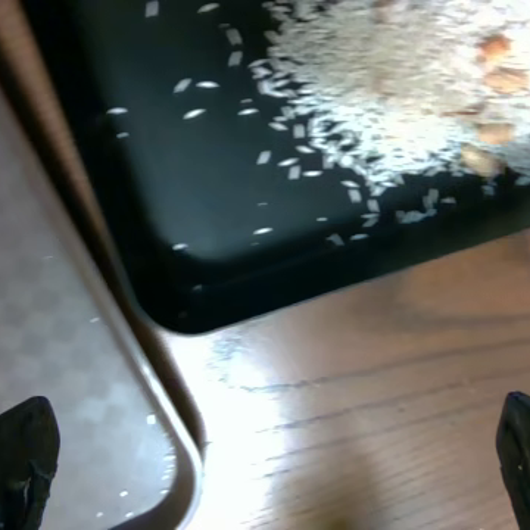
How far apart are the jaw tips and the black tray at pixel (181, 184) in millimeters? Just the number.
158

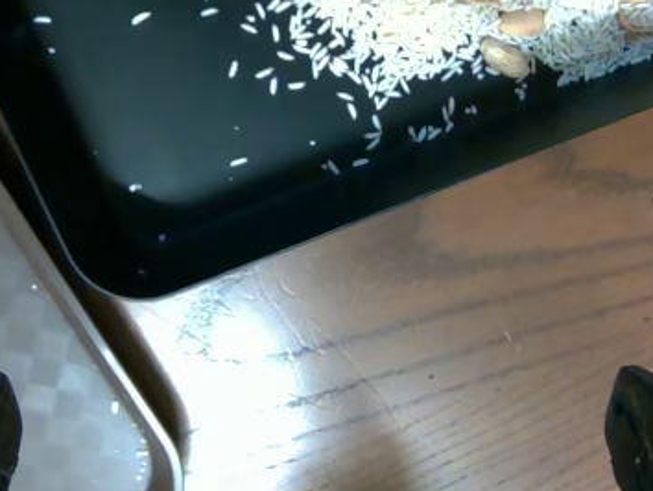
How far apart are the jaw tips and the black tray at pixel (128, 111) in millimeters? Just the number.
162

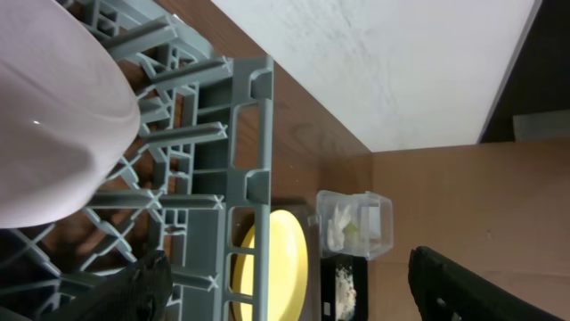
How far apart are the jaw tips and the plate at pixel (288, 245) in millimeters? Just the number.
392

